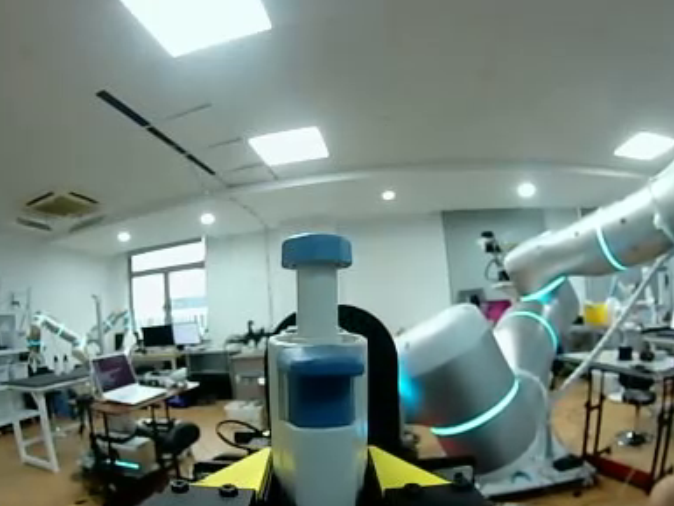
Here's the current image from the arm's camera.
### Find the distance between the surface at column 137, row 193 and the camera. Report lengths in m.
3.644

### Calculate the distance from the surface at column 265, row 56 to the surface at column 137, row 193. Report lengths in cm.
246.6

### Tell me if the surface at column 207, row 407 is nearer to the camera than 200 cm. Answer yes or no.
no

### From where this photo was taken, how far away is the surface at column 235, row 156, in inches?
130.4

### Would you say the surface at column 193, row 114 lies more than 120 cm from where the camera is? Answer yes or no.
yes

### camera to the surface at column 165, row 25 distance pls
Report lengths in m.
1.456

